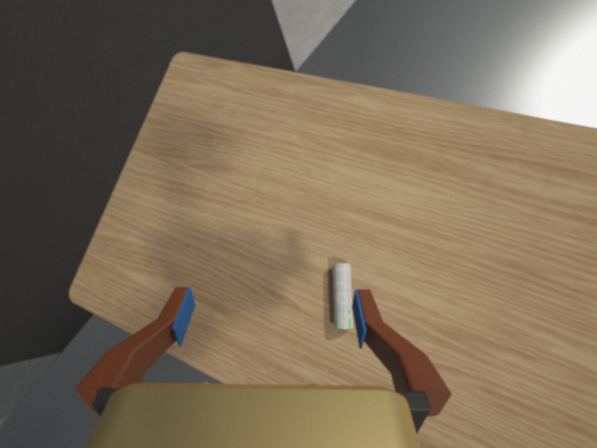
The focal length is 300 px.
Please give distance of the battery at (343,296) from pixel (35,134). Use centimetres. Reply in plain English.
Roughly 53.4 cm in a straight line.
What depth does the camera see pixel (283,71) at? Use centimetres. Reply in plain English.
Around 30.2 cm.
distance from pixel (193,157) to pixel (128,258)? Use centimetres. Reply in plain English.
Just about 12.1 cm.
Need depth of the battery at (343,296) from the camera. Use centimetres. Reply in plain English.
Depth: 23.4 cm.
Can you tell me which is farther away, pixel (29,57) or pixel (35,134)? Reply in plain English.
That would be pixel (35,134).
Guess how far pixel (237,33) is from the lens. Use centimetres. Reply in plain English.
62.7 cm.
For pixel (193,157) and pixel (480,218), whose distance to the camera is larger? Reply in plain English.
Looks like pixel (193,157).
